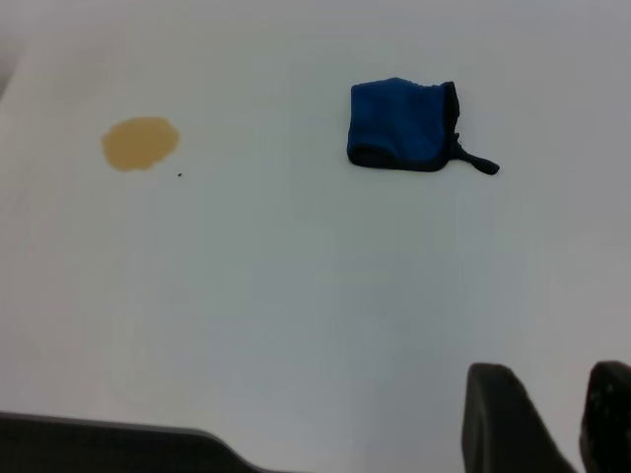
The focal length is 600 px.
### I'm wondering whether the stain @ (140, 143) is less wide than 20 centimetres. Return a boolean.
true

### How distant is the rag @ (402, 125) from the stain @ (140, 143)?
About 26.9 centimetres.

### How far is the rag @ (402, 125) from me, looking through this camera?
Looks like 61.2 centimetres.

